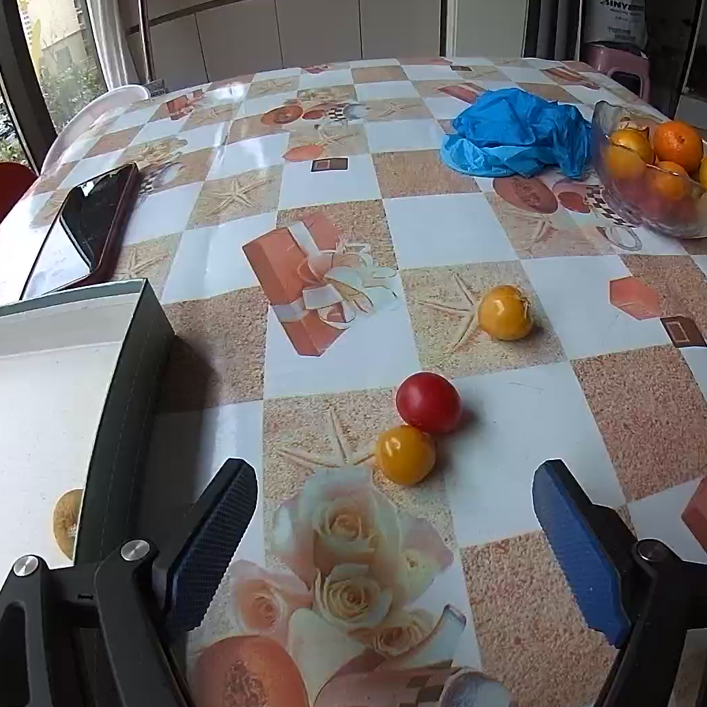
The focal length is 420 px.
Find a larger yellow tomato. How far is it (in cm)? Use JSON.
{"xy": [503, 312], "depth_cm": 16.7}
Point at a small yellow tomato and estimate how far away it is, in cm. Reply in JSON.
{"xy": [405, 455], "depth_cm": 13.1}
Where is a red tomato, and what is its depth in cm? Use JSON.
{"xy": [428, 402], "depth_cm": 14.1}
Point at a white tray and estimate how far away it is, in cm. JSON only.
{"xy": [131, 377], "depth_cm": 14.0}
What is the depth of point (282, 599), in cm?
11.6
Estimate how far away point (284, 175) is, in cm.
26.9
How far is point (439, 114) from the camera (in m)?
0.338
